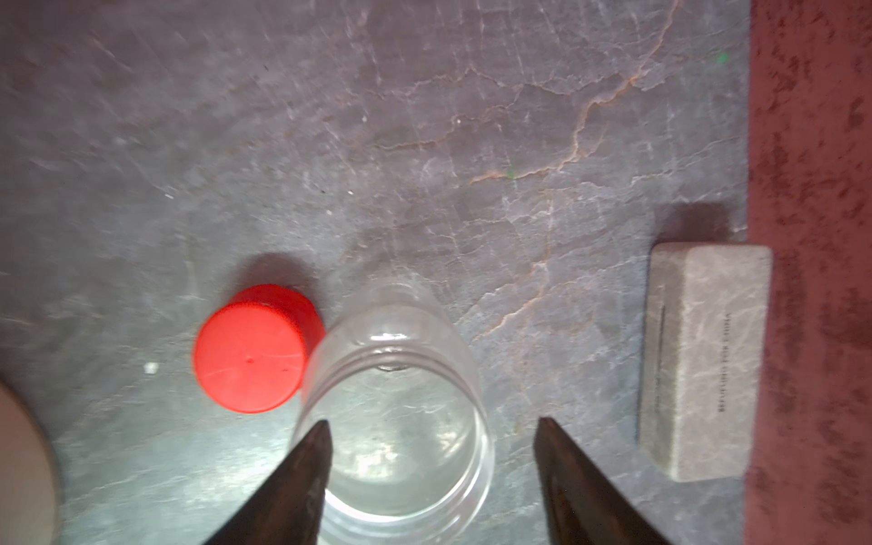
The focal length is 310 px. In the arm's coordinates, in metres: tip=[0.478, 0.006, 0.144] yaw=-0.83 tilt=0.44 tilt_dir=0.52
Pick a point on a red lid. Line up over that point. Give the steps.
Red lid: pixel (255, 343)
Going straight down, the gripper lands at: (415, 336)
Offset right in the picture ≈ -0.094 m
Offset up in the picture ≈ 0.006 m, ignoring height (the point only appears below the landing spot because of the viewpoint)
Picture right, in the arm's axes = (cos(yaw), sin(yaw)) = (cos(-0.83), sin(-0.83)) = (0.675, -0.738)
Picture up, in the arm's axes = (-sin(yaw), cos(yaw)) = (0.738, 0.675)
Move = offset right × picture right + offset up × picture up = -0.094 × (0.675, -0.738) + 0.006 × (0.738, 0.675) = (-0.059, 0.073) m
Target = tip + move = (0.478, 0.006) + (-0.059, 0.073) = (0.419, 0.079) m
Length of the move = √((-0.059)² + 0.073²) = 0.094 m
Lined up already (within 0.02 m)? 0.094 ≥ 0.02, so no
